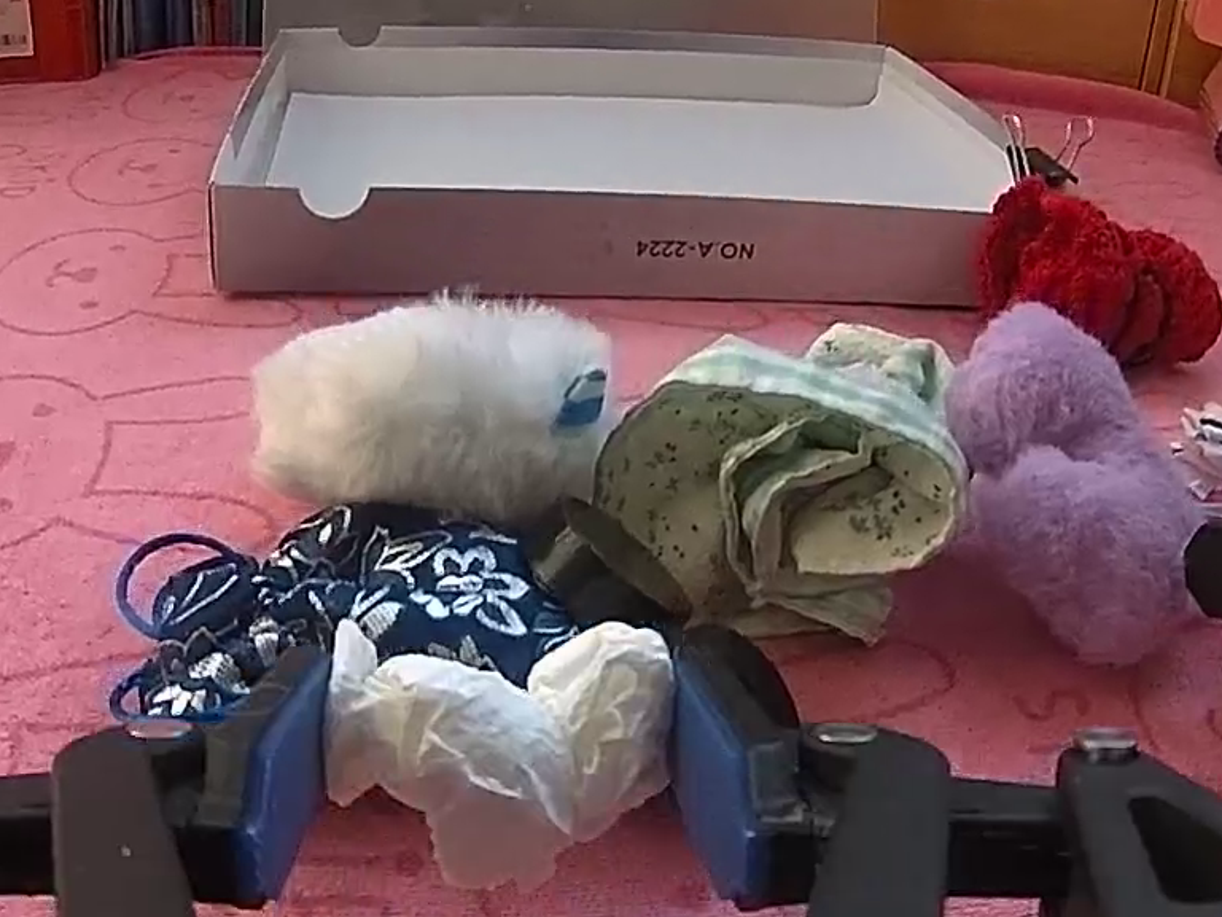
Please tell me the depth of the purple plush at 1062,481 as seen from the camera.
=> In this image, the depth of the purple plush at 1062,481 is roughly 21.4 cm.
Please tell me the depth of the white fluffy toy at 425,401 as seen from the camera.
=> In this image, the depth of the white fluffy toy at 425,401 is roughly 21.2 cm.
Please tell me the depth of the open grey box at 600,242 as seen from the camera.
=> In this image, the depth of the open grey box at 600,242 is roughly 35.3 cm.
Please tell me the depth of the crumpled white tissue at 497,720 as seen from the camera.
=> In this image, the depth of the crumpled white tissue at 497,720 is roughly 13.8 cm.
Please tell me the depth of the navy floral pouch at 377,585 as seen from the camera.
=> In this image, the depth of the navy floral pouch at 377,585 is roughly 19.8 cm.
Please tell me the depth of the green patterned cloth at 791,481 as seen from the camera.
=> In this image, the depth of the green patterned cloth at 791,481 is roughly 21.2 cm.
